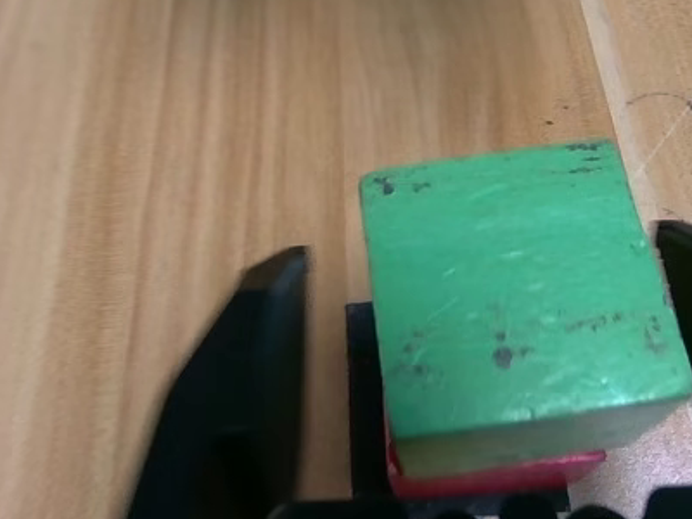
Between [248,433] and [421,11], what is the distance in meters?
0.172

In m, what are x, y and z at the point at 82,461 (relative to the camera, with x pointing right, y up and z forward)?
(-0.062, -0.048, 0.169)

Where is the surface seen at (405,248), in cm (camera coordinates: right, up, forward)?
(0.9, 0.2, 10.5)

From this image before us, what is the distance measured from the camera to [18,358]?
182mm

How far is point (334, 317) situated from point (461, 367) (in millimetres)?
86

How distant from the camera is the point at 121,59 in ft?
0.717

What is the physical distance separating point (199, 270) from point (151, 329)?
0.020 m

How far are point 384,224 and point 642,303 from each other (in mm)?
40

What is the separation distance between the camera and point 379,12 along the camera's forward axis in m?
0.218

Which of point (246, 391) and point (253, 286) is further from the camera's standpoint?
point (253, 286)

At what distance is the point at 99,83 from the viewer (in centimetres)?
21.6

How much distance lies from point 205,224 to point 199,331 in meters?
0.031

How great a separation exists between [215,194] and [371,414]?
0.078 m

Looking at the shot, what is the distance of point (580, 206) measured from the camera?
0.105 metres

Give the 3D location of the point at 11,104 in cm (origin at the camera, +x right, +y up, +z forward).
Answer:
(-10.3, 4.8, 21.6)

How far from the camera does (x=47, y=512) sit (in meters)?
0.165

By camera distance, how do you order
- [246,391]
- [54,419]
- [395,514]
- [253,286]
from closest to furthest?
[395,514], [246,391], [253,286], [54,419]

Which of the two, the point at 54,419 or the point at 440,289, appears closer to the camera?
the point at 440,289

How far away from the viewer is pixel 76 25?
0.226 m

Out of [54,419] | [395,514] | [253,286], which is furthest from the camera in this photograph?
[54,419]

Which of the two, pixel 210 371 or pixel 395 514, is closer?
pixel 395 514

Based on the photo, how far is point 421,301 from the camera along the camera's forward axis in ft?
0.330

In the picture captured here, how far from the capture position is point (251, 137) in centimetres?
20.5
